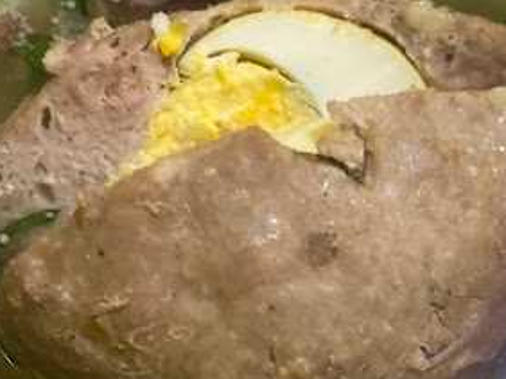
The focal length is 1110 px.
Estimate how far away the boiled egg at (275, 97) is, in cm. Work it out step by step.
Edge pixels: (150, 114), (424, 85)
Actual span ≈ 4.1 cm
Span in pixels = √((424 − 150)² + (114 − 85)²) = 276 px
Distance = focal length × actual span / span in pixels = 1110 × 4.1 / 276 = 16.5 cm
